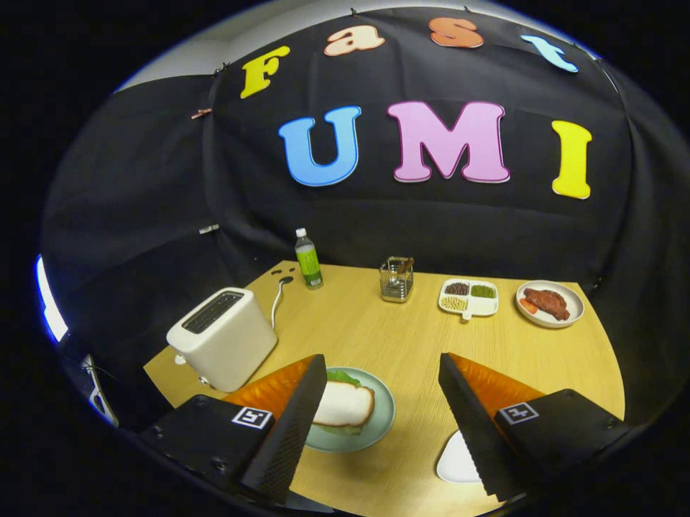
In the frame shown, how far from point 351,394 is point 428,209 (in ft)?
1.996

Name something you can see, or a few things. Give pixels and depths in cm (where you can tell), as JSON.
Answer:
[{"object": "plate", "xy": [381, 424], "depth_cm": 26.3}, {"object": "toaster", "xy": [223, 336], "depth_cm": 36.4}, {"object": "white tray", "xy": [455, 459]}, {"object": "table", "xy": [384, 345], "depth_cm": 46.1}]

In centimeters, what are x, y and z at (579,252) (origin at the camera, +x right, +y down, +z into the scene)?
(74.8, -3.5, 47.8)

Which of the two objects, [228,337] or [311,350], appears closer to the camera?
[228,337]

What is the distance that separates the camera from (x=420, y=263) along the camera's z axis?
30.02 inches

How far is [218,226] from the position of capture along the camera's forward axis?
1105mm

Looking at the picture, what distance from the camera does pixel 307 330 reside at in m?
0.553

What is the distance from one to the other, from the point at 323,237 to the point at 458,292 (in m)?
0.548

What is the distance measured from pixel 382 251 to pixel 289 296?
0.359m

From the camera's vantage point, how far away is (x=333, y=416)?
10.69 inches

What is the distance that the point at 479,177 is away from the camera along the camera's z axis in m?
0.562

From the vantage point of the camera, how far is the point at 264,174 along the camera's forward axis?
89.9 cm

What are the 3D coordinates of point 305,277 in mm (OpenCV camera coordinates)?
(-125, 68, 738)

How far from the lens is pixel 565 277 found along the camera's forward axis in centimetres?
53.2

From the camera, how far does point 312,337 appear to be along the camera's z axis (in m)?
0.528

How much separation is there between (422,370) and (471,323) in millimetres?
181

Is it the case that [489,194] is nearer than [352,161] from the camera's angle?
Yes
